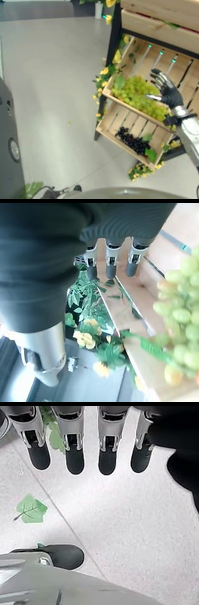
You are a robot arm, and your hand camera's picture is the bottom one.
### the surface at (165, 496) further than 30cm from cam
yes

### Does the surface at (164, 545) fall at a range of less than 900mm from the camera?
yes

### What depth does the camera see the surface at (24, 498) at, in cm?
Approximately 57.1cm.

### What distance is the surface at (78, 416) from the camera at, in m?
0.155m or so.

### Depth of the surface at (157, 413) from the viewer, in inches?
Roughly 2.6in.

